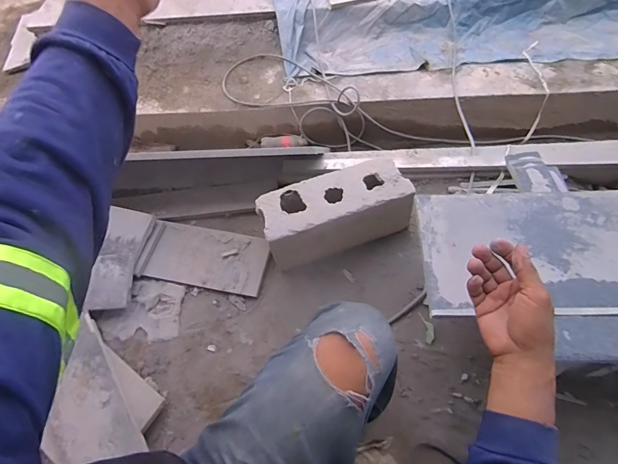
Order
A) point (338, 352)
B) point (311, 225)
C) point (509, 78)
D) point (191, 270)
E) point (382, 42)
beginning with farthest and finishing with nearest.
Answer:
point (382, 42) > point (509, 78) > point (191, 270) > point (311, 225) > point (338, 352)

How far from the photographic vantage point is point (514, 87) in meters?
1.306

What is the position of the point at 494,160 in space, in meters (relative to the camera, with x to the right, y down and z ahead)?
(0.562, -0.216, 1.065)

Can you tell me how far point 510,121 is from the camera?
134.8cm

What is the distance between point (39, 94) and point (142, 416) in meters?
0.738

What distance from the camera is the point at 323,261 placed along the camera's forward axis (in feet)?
3.354

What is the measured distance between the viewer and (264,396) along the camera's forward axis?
0.470 m

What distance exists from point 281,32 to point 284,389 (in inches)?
59.06

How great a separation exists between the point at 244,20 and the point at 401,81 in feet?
2.527

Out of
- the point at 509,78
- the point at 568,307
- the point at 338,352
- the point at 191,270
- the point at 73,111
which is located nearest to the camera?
the point at 73,111

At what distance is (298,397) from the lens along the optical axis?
1.470ft

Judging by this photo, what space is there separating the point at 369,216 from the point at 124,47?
0.653m

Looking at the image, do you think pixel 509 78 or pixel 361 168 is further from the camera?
pixel 509 78

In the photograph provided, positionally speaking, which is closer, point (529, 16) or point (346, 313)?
point (346, 313)

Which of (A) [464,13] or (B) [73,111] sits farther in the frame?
(A) [464,13]

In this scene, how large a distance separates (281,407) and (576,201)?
2.366 feet

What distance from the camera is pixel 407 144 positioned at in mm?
1464

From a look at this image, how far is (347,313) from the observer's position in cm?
48.5

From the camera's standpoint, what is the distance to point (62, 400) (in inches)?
34.57

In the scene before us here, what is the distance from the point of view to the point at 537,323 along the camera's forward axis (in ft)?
1.309

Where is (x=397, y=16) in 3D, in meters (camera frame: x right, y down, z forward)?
(0.375, -0.905, 1.482)

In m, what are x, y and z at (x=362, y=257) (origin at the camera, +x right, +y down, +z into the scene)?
(0.149, 0.069, 1.014)

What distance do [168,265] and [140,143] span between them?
2.359 feet
